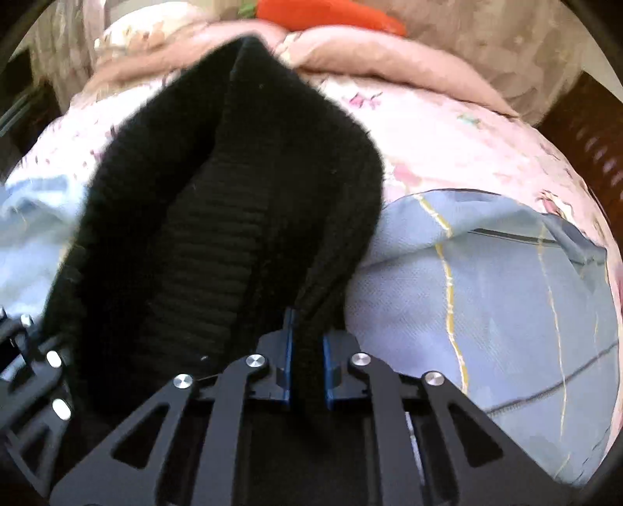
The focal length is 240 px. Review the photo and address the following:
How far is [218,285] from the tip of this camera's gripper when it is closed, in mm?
56

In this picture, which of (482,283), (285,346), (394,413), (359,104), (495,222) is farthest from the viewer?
(359,104)

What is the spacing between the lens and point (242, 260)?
0.137 metres

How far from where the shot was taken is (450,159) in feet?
0.742

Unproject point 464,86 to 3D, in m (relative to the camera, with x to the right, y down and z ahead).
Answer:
(0.410, -0.440, 0.407)

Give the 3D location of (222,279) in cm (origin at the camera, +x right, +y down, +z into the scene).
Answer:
(-5.0, 1.5, 13.1)

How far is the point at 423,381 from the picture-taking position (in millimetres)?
62

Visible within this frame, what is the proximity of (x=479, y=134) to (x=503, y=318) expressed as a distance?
0.341m

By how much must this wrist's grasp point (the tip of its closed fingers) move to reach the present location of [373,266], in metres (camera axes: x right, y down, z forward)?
(0.041, -0.028, 0.022)

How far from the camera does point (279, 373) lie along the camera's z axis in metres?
0.072

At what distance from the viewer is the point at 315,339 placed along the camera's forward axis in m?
0.104

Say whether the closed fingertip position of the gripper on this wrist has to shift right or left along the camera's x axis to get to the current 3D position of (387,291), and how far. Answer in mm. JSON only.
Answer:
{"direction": "right", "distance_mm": 48}

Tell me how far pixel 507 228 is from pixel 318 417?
23.5 centimetres

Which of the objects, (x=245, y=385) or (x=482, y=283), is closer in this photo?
(x=245, y=385)

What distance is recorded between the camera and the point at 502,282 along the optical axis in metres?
0.145

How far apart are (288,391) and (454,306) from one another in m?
0.127

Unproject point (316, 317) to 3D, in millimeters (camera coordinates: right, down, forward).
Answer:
(4, 30, 110)

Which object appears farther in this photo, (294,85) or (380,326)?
(294,85)

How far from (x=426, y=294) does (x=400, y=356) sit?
0.045 m

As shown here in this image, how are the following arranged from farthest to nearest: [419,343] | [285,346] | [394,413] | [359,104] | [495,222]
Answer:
[359,104] → [495,222] → [419,343] → [285,346] → [394,413]

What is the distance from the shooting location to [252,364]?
0.235 feet

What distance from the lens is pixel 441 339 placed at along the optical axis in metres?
0.124

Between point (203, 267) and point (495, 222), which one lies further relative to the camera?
point (495, 222)

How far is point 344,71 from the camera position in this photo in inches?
14.98

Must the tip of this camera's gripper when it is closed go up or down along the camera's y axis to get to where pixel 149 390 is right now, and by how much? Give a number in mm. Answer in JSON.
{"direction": "down", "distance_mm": 41}

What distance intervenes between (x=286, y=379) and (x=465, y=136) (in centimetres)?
39.3

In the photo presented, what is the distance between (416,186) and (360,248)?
0.106 meters
